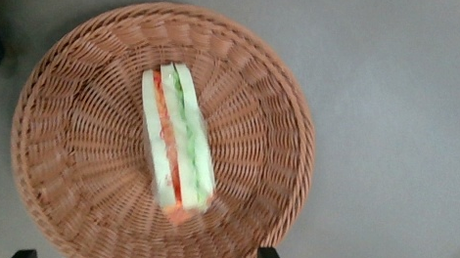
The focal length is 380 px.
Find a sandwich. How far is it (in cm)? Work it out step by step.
Location: (177, 150)
Opposite edges: (147, 148), (207, 138)
Apparent size = √((207 - 147)² + (148 - 138)²) = 61 px
True size ≈ 5.2 cm
Depth = focal length · true size / apparent size = 380 · 5.2 / 61 = 32.4 cm
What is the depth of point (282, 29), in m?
0.40
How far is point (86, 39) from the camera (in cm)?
34.4
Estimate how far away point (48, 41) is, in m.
0.40
